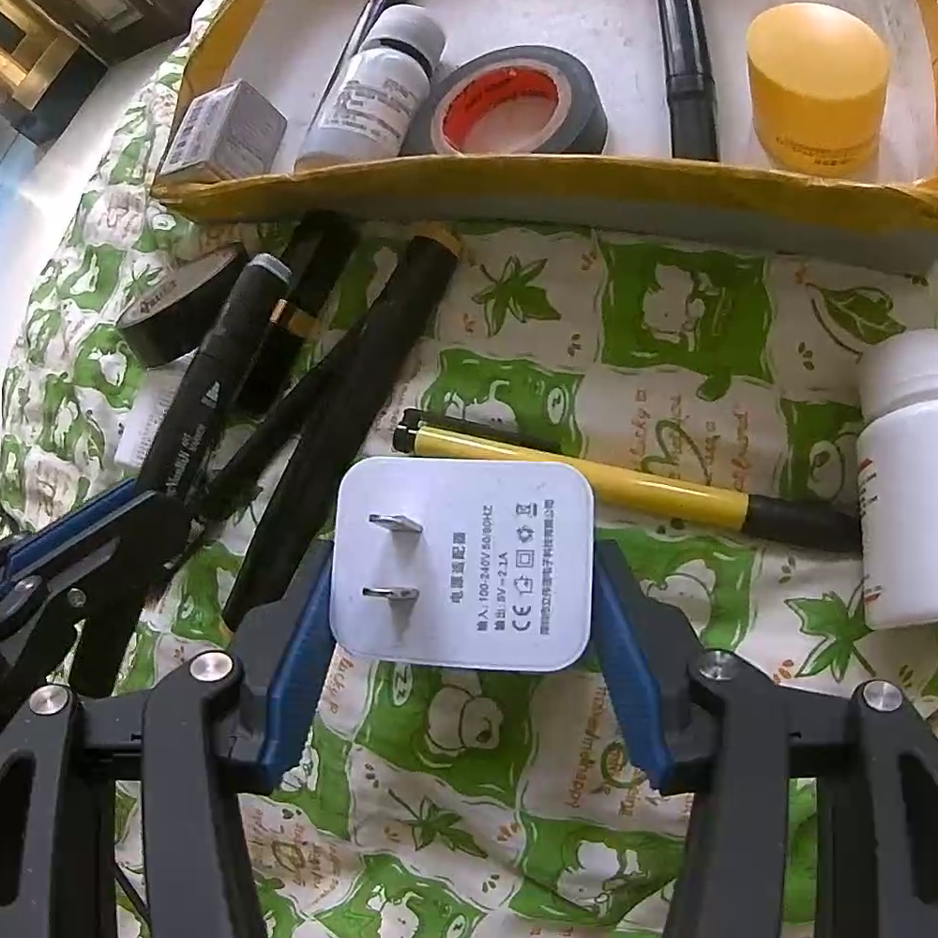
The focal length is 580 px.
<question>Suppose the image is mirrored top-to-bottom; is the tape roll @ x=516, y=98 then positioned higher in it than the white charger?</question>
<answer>No.</answer>
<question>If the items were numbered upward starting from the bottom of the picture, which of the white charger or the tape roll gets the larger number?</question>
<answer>The tape roll.</answer>
